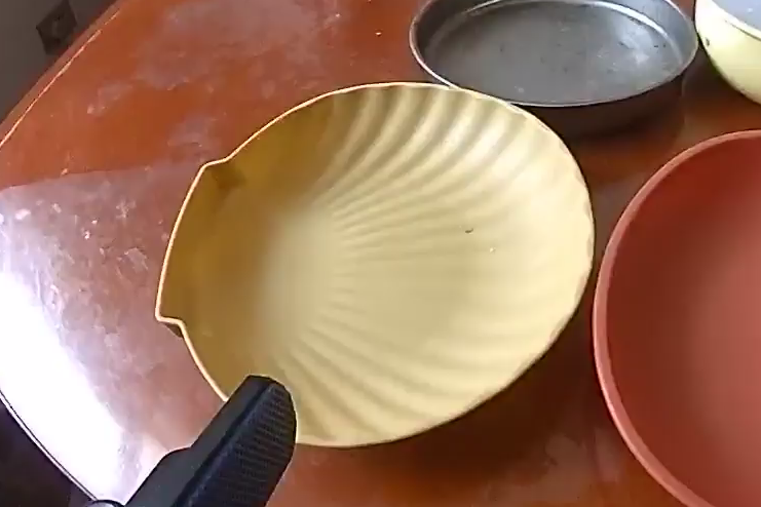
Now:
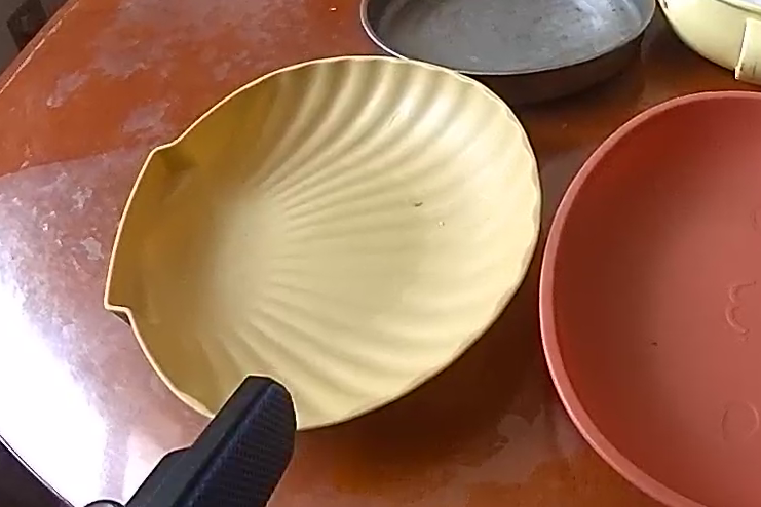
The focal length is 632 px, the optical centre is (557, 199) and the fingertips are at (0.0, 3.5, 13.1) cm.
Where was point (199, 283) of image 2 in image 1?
[251, 299]
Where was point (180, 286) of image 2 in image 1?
[232, 301]
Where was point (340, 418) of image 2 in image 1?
[394, 436]
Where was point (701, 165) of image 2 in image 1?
[744, 201]
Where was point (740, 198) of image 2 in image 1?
out of view
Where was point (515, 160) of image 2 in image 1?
[567, 191]
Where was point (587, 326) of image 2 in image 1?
[638, 354]
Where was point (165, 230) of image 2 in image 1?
[216, 245]
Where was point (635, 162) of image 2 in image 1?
[681, 196]
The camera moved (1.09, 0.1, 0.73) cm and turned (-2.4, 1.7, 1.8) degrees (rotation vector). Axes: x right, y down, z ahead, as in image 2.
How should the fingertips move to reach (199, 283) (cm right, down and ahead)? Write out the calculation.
Same point in image 1: (251, 299)
Lens distortion: too large to triangulate
Estimated depth ≈ 18.5 cm
Right of the camera ≈ -11.9 cm
Down from the camera ≈ 2.8 cm
Offset = (right, down, depth) - fingertips = (-11.9, 2.8, 18.5) - (0.0, 3.5, 13.1) = (-11.9, -0.7, 5.4) cm
Would closing now pinch that exact spot? no
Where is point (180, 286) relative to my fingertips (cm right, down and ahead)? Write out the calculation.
Same point in image 1: (232, 301)
Lens distortion: too large to triangulate
Estimated depth ≈ 18.0 cm
Right of the camera ≈ -12.4 cm
Down from the camera ≈ 2.9 cm
Offset = (right, down, depth) - fingertips = (-12.4, 2.9, 18.0) - (0.0, 3.5, 13.1) = (-12.4, -0.6, 4.9) cm
Would closing now pinch that exact spot? no
